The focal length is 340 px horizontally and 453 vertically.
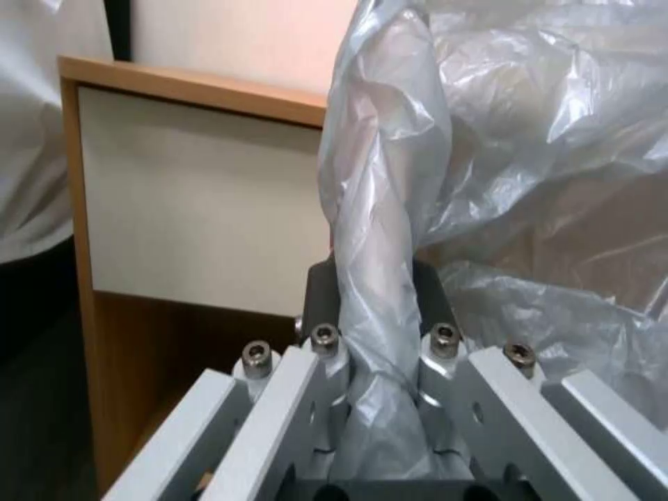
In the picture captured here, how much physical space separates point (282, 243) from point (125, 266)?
5.95 inches

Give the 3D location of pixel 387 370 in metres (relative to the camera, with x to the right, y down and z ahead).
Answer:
(0.014, 0.025, 0.096)

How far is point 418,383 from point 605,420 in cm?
4.3

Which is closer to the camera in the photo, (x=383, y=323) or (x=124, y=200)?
(x=383, y=323)

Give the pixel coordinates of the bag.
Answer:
[390, 209]

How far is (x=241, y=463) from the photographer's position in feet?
0.209

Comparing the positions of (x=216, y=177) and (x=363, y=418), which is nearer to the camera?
(x=363, y=418)

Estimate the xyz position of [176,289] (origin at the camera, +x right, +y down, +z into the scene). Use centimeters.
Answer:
(-15.8, 2.9, 33.7)

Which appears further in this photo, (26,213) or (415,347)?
(26,213)

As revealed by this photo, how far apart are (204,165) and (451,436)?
275 mm

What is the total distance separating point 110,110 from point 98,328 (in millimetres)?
164

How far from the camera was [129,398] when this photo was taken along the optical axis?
0.415 meters

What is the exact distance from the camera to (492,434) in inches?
3.07

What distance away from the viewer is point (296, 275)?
1.118ft

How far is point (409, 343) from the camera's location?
0.099 m

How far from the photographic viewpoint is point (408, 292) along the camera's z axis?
10.3 cm

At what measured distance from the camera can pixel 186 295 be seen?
0.340m

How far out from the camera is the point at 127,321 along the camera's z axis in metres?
0.395
